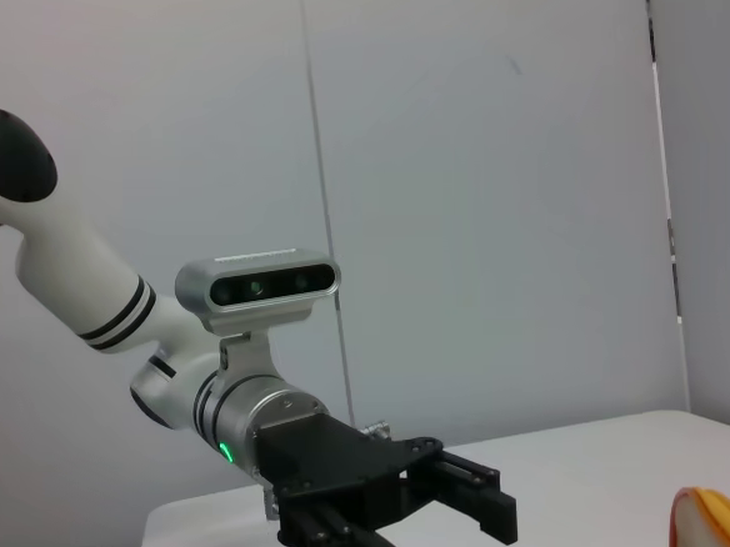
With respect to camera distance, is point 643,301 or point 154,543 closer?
point 154,543

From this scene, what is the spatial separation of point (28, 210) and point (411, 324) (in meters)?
0.525

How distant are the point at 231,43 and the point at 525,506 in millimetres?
595

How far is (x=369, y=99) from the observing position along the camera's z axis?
2.972ft

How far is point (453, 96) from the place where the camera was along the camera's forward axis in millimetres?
925

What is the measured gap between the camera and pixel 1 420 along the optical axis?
849mm

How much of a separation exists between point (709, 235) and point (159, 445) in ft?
2.288

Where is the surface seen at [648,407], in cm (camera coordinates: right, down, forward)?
(37.2, 17.7, 99.9)

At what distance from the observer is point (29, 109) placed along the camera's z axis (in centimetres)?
83.6

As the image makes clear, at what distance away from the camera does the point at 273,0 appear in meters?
0.877

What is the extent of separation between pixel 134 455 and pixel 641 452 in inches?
22.66

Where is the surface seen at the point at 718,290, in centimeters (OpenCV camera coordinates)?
(42.6, 2.0, 91.9)

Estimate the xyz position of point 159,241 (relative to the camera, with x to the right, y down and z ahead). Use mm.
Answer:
(-235, -37, 872)

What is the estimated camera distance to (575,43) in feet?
3.097

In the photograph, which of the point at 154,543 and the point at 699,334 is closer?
the point at 154,543

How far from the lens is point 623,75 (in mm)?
958

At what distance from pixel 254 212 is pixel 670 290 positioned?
21.57 inches

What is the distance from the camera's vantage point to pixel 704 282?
939 millimetres

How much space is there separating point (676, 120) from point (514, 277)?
27.6 cm

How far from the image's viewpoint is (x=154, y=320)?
573 millimetres
